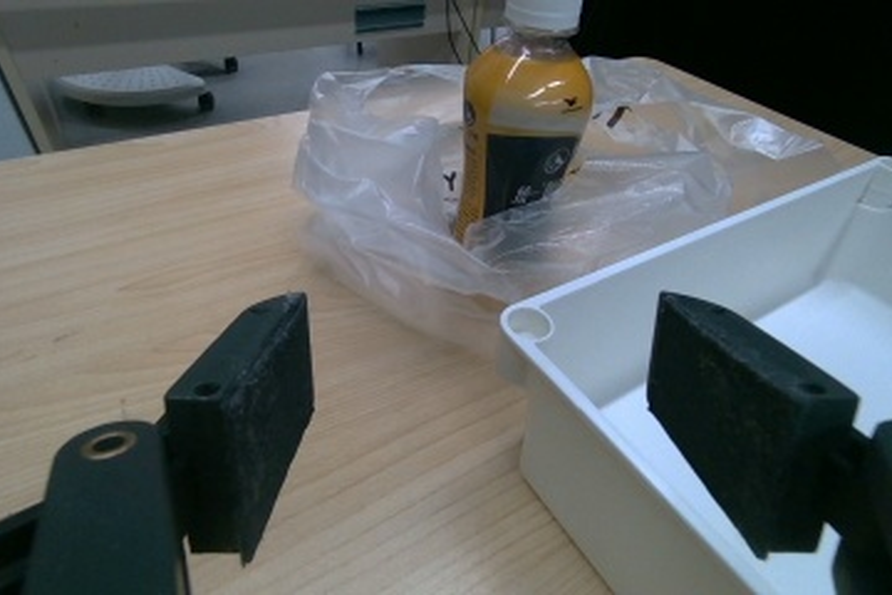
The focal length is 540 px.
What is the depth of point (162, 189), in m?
0.38
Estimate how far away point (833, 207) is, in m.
0.30
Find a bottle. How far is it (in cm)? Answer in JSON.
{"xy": [526, 83], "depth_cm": 21.9}
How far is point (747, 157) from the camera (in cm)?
34.6
